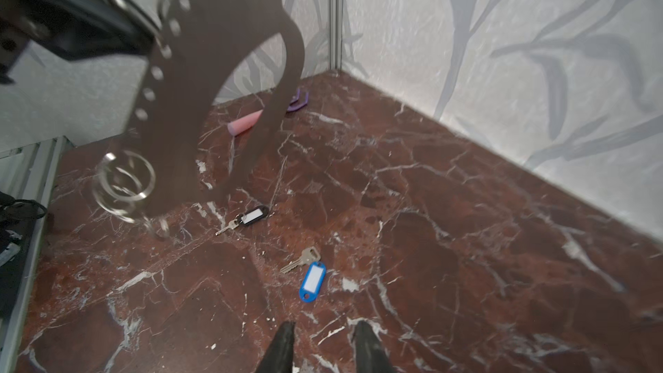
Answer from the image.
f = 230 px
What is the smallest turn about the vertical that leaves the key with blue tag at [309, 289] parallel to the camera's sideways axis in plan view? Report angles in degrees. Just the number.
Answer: 69
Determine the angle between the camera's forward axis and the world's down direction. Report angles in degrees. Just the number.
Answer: 46
